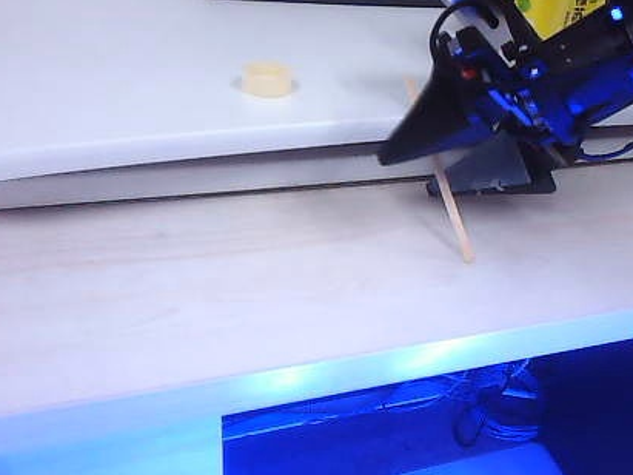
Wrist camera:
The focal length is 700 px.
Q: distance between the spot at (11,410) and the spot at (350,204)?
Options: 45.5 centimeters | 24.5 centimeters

24.5 centimeters

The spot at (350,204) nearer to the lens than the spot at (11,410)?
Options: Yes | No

No

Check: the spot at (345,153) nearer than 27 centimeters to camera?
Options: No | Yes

No

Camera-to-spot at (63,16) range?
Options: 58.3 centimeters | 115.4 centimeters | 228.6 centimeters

58.3 centimeters

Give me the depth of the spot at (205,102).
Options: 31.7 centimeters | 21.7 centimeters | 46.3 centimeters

46.3 centimeters

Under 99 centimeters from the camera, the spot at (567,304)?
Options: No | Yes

Yes

